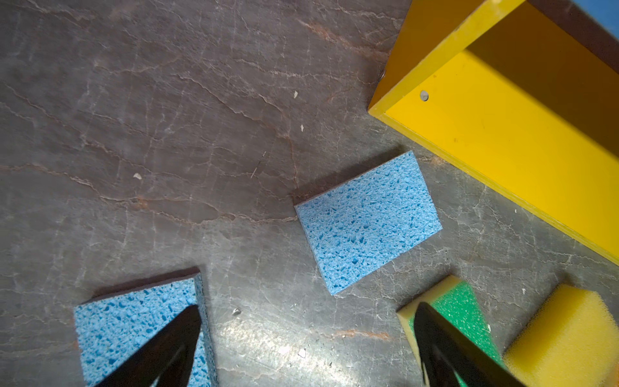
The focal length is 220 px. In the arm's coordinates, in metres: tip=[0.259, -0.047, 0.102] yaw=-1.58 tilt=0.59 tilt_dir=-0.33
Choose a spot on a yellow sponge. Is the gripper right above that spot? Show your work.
Yellow sponge: at (564, 352)
Going straight down, the gripper lands at: (284, 265)
Gap right in the picture ≈ 0.263 m
Gap up in the picture ≈ -0.083 m
Picture right, in the arm's axes = (cos(yaw), sin(yaw)) = (cos(-1.58), sin(-1.58)) = (-0.009, -1.000)
Picture up, in the arm's axes = (-sin(yaw), cos(yaw)) = (1.000, -0.009)
Move = gap right × picture right + gap up × picture up = 0.263 × (-0.009, -1.000) + (-0.083) × (1.000, -0.009) = (-0.085, -0.262) m
Goal = tip + move = (0.259, -0.047) + (-0.085, -0.262) = (0.174, -0.309) m
Distance to move = √((-0.085)² + (-0.262)²) = 0.275 m
Lined up (within 0.02 m)? 0.275 ≥ 0.02, so no
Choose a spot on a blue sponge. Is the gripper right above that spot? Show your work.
Blue sponge: at (364, 222)
Going straight down, the gripper lands at: (284, 265)
Gap right in the picture ≈ 0.068 m
Gap up in the picture ≈ 0.034 m
Picture right, in the arm's axes = (cos(yaw), sin(yaw)) = (cos(-1.58), sin(-1.58)) = (-0.009, -1.000)
Picture up, in the arm's axes = (-sin(yaw), cos(yaw)) = (1.000, -0.009)
Move = gap right × picture right + gap up × picture up = 0.068 × (-0.009, -1.000) + 0.034 × (1.000, -0.009) = (0.033, -0.068) m
Goal = tip + move = (0.259, -0.047) + (0.033, -0.068) = (0.292, -0.115) m
Distance to move = √(0.033² + (-0.068)²) = 0.076 m
Lined up (within 0.02 m)? 0.076 ≥ 0.02, so no
